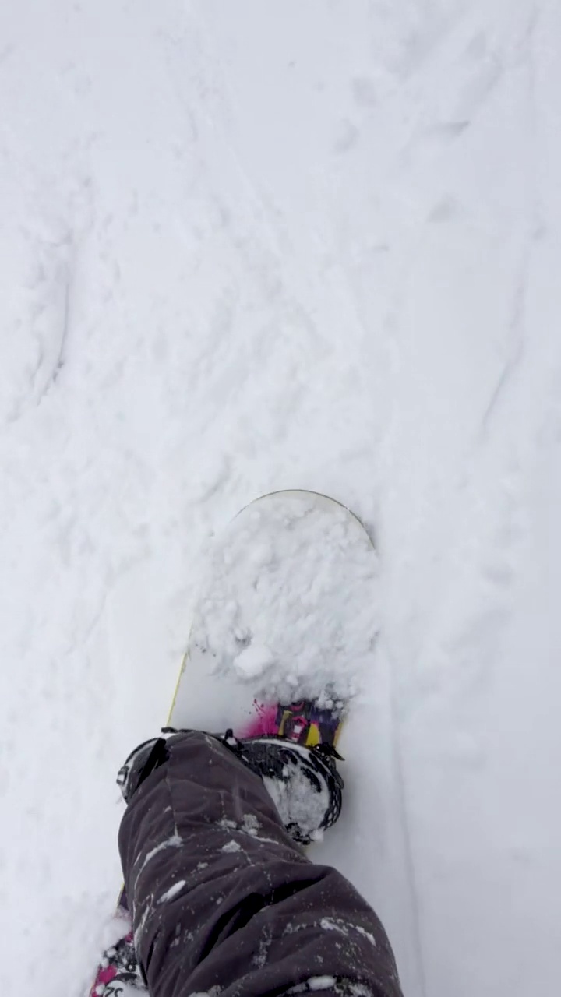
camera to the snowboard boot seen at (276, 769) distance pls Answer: Close to 1.132 meters.
